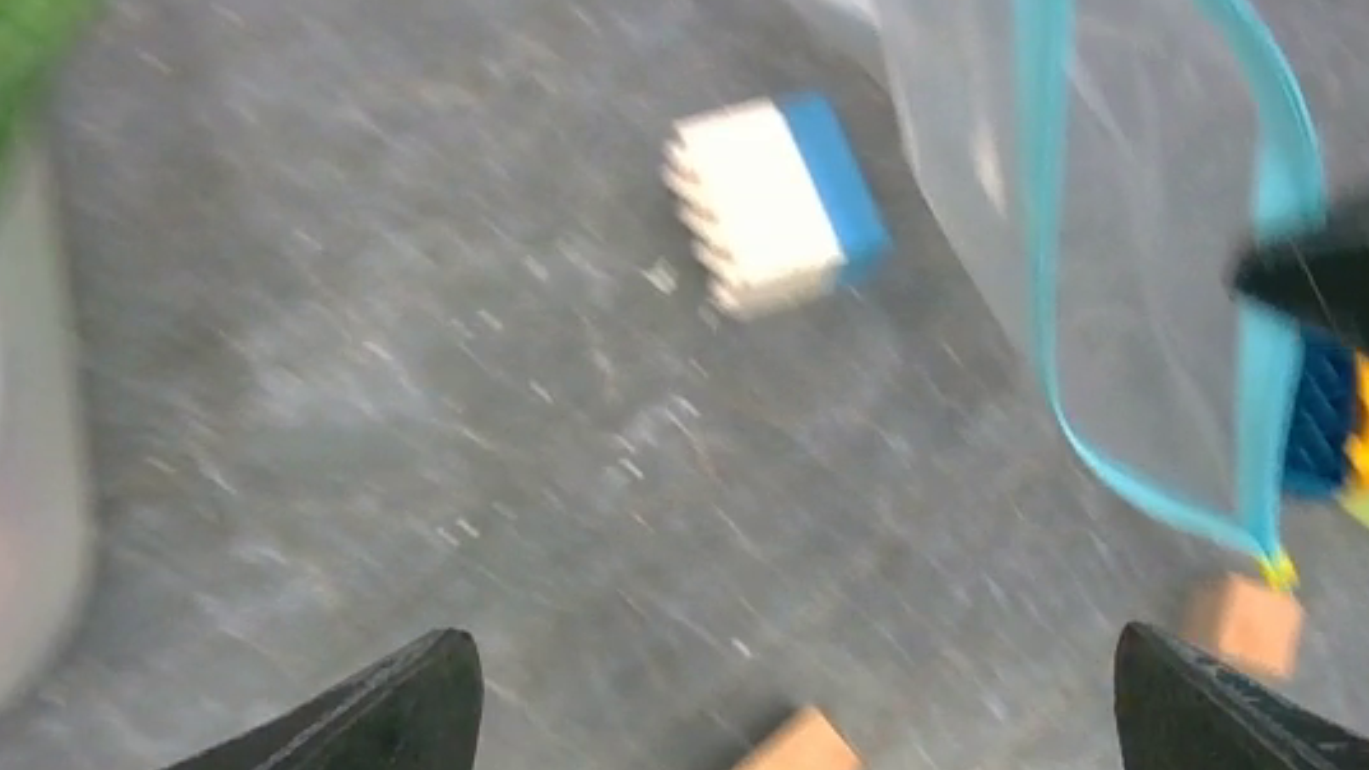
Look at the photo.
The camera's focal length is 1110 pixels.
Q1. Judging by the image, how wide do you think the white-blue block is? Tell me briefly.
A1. Roughly 6.5 cm.

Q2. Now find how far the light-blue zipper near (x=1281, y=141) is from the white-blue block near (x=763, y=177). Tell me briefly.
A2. Around 22.0 cm, point to point.

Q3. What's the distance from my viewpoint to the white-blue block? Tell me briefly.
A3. 40.0 cm.

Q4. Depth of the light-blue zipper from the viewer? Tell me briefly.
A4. 21.6 cm, roughly.

